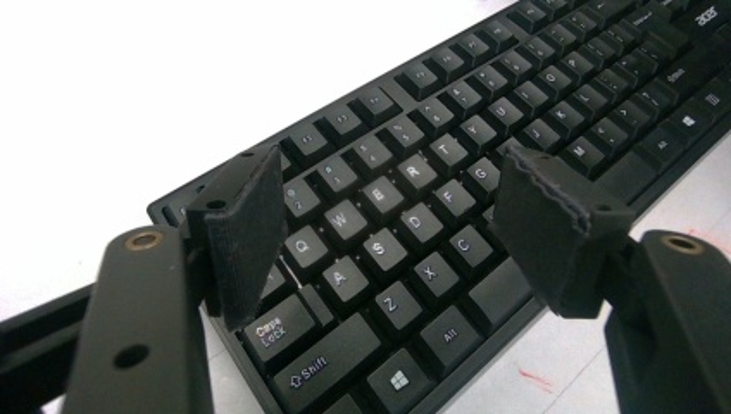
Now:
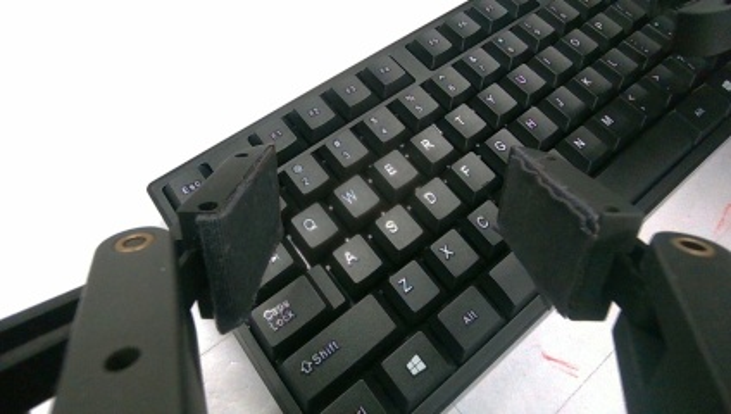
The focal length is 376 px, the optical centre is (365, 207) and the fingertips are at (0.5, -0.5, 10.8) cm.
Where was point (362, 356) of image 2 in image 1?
[349, 371]
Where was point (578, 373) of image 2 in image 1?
[552, 389]
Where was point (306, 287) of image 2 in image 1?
[296, 305]
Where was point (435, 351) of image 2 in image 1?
[417, 367]
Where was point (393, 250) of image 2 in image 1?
[380, 271]
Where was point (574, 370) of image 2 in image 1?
[548, 385]
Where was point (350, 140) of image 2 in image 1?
[341, 166]
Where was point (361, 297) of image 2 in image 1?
[348, 315]
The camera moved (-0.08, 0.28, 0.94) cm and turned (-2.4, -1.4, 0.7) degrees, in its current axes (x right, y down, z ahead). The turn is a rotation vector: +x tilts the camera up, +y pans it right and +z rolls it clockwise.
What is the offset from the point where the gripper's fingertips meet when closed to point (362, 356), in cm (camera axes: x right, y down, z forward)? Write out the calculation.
Match in image 1: (349, 371)
Lens distortion: small
Without the rotation = (349, 371) rotated by (2.4, 1.4, -0.7) degrees = (360, 353)
Disparity in y = 353 - 356 = -3 px, too small to triangulate
Depth by eye ≈ 11.7 cm
Right of the camera = (x - centre x) * depth / focal length = (362 - 365) * 11.7 / 376 = -0.1 cm
Down from the camera = (y - centre y) * depth / focal length = (356 - 207) * 11.7 / 376 = 4.6 cm
Offset = (right, down, depth) - fingertips = (-0.1, 4.6, 11.7) - (0.5, -0.5, 10.8) = (-0.6, 5.1, 0.9) cm
Would the fingertips close on that exact spot? no
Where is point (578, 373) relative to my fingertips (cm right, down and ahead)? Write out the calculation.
Match in image 1: (552, 389)
Lens distortion: small
Without the rotation = (552, 389) rotated by (2.4, 1.4, -0.7) degrees = (562, 370)
Disparity in x = 562 - 578 = -16 px
Pixels from centre = 562 - 365 = 197 px
Depth = (focal length * move right - pixels from centre * move ahead) / disparity = (376 * (-0.08) - 197 * 0.94) / (-16) = (-30.08 - 185.18) / (-16) = -215.26 / (-16) = 13.5 cm
Right of the camera = (x - centre x) * depth / focal length = (578 - 365) * 13.5 / 376 = 7.6 cm
Down from the camera = (y - centre y) * depth / focal length = (373 - 207) * 13.5 / 376 = 6.0 cm
Offset = (right, down, depth) - fingertips = (7.6, 6.0, 13.5) - (0.5, -0.5, 10.8) = (7.1, 6.5, 2.7) cm
Would the fingertips close on that exact spot? no
